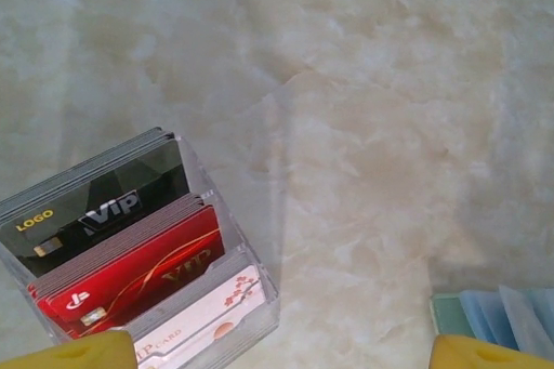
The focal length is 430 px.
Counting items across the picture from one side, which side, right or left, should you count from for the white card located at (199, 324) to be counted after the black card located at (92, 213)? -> left
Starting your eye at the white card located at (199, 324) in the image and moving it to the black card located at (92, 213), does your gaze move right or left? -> left
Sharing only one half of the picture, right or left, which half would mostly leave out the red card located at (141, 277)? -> right
